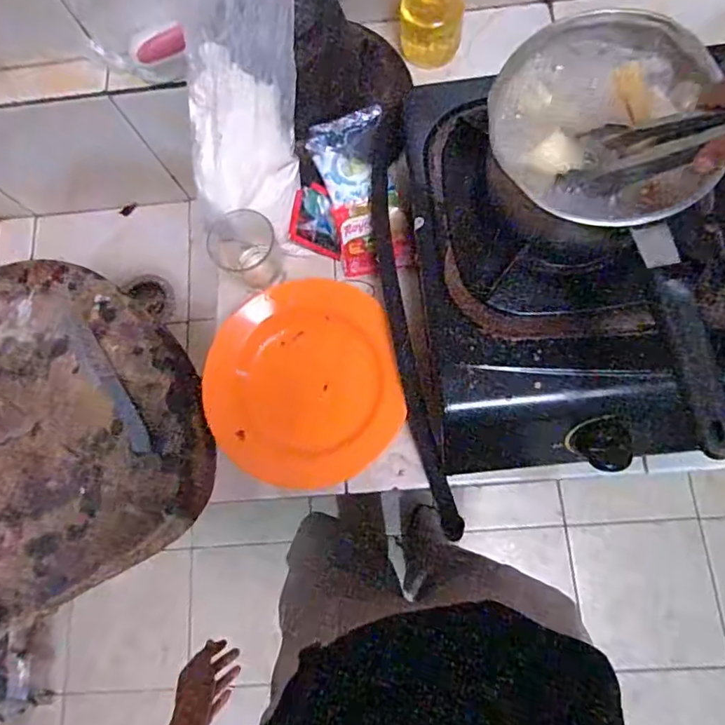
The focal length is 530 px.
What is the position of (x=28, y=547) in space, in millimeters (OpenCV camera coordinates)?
(-316, 172, 513)

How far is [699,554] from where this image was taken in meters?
1.18

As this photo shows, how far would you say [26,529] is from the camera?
516mm

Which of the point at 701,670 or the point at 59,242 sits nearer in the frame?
the point at 59,242

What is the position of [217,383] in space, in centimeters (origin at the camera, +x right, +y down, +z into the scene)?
(-15.2, 1.9, 55.3)

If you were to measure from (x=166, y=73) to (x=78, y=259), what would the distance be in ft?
1.41

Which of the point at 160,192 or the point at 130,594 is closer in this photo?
the point at 160,192

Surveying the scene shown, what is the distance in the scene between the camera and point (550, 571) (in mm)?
1213

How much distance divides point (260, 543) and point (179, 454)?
0.84m

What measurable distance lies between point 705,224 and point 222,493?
0.52 metres

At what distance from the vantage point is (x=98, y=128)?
2.798ft

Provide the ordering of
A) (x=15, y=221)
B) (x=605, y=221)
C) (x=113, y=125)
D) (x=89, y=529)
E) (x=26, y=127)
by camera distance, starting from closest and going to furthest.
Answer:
(x=605, y=221) → (x=89, y=529) → (x=26, y=127) → (x=113, y=125) → (x=15, y=221)

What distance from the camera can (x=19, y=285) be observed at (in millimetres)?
558

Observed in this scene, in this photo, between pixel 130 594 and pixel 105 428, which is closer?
pixel 105 428

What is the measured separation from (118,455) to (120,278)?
494mm

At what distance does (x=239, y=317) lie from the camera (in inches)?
22.30

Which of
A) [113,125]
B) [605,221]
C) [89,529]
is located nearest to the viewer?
[605,221]

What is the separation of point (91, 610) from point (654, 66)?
5.002 ft

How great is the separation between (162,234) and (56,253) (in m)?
0.21

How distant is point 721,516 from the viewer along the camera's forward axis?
4.047ft

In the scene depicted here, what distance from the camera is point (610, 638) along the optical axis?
117.6cm

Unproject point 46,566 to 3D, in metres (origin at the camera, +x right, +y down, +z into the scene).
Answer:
(-0.295, 0.188, 0.508)

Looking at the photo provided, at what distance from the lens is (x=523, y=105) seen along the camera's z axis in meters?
0.39
